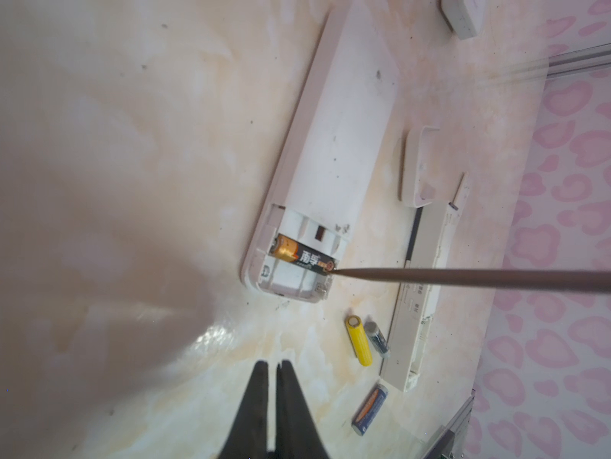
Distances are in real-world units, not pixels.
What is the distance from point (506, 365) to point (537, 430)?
0.118m

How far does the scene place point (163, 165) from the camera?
0.078m

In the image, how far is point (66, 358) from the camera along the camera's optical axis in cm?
6.6

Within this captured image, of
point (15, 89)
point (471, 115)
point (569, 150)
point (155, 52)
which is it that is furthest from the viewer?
point (569, 150)

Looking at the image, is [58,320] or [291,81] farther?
[291,81]

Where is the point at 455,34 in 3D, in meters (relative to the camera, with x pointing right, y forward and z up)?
(0.124, 0.236, 0.154)

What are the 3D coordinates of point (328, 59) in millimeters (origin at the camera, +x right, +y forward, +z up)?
(9, 109, 66)

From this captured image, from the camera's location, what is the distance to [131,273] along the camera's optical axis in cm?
7.6

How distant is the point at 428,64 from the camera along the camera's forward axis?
20.9 centimetres

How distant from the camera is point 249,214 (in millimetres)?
108

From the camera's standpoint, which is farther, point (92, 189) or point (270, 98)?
point (270, 98)

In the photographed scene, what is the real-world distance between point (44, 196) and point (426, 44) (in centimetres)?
24.2

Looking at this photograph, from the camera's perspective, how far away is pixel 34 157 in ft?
0.182

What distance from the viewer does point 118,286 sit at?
7.4 cm

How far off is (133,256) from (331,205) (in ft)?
0.271

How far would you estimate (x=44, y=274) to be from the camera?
0.197ft

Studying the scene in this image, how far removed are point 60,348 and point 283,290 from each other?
8.5 centimetres

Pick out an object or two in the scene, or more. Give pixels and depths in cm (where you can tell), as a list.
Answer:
- remote [343, 119]: 11.8 cm
- screwdriver [471, 276]
- table [73, 159]: 6.1 cm
